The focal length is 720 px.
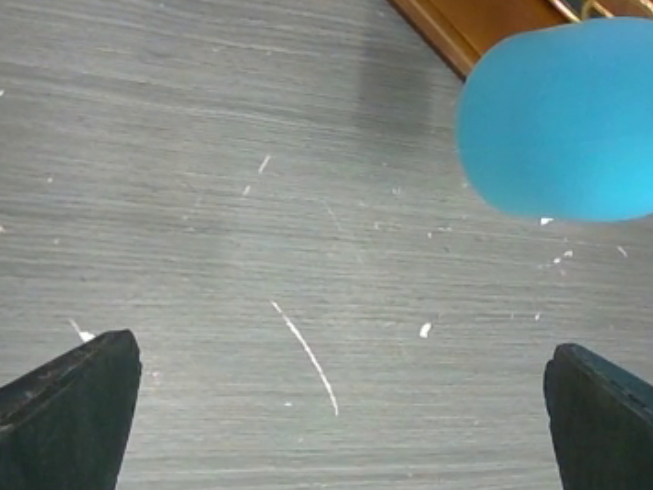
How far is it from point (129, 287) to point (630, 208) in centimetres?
24.4

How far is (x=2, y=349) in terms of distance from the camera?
14.05 inches

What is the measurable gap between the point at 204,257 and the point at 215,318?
33mm

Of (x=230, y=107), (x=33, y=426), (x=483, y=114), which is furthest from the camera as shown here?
(x=230, y=107)

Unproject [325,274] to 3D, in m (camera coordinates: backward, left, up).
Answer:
(-0.406, 0.000, -0.017)

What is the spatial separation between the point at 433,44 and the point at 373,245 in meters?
0.118

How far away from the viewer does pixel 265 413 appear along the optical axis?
403 millimetres

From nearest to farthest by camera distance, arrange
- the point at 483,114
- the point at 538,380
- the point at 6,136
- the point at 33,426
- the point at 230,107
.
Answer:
the point at 33,426
the point at 483,114
the point at 6,136
the point at 230,107
the point at 538,380

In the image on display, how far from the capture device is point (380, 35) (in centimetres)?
40.3

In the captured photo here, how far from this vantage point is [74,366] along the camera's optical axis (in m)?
0.121

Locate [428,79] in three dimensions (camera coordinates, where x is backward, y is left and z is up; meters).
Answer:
(-0.415, -0.059, 0.095)

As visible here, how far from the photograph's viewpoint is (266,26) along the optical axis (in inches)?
15.07

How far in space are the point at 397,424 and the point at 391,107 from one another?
187 mm

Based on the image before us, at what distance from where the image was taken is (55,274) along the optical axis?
0.361 m

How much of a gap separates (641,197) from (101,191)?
0.824 feet

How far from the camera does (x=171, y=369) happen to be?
384mm

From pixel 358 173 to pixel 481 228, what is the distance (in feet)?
0.284

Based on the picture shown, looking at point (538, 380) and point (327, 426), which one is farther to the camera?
point (538, 380)

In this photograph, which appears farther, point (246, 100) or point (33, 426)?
point (246, 100)

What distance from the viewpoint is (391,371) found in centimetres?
42.5

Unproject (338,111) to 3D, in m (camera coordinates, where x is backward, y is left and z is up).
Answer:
(-0.399, -0.007, 0.074)

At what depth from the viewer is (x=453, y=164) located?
425mm
